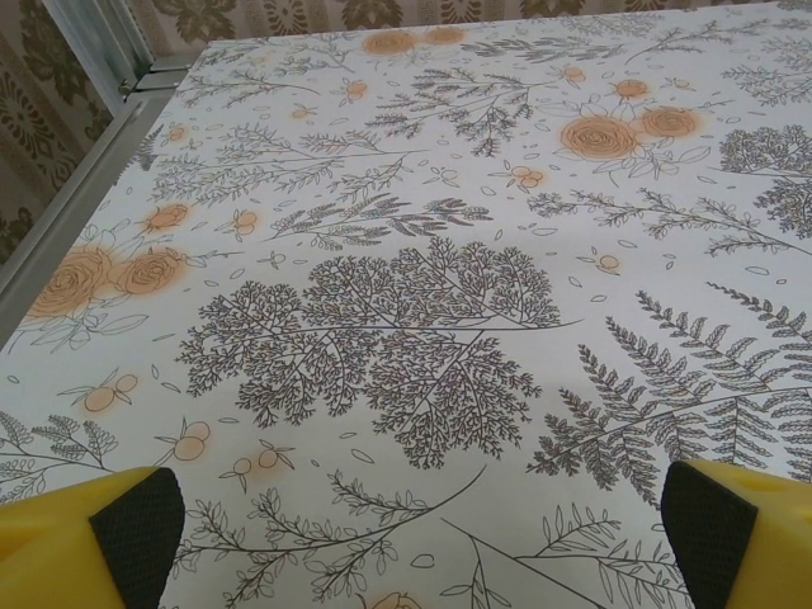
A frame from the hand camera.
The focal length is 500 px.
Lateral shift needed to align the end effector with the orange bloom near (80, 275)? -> Left by 164 millimetres
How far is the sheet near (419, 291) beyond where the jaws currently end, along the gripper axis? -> ~125 millimetres
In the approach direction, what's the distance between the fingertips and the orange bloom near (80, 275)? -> ~152 millimetres
